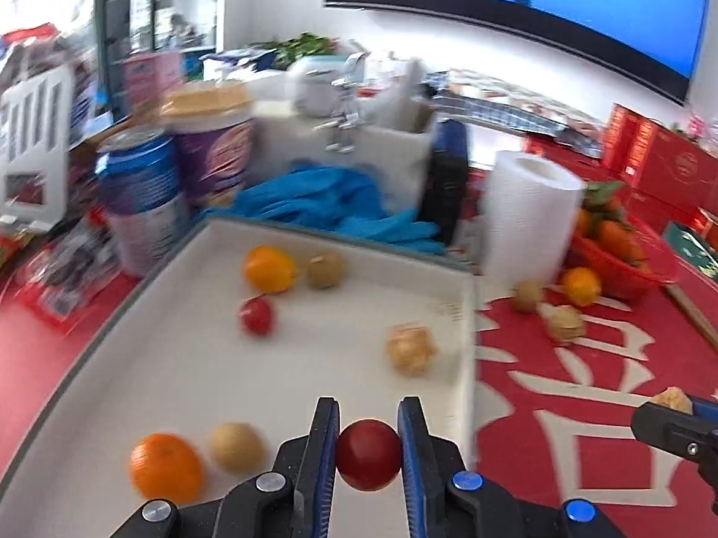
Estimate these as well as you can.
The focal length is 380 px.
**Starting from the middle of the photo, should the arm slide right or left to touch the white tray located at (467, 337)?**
Right

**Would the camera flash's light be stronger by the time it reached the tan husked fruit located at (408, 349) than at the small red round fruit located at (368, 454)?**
No

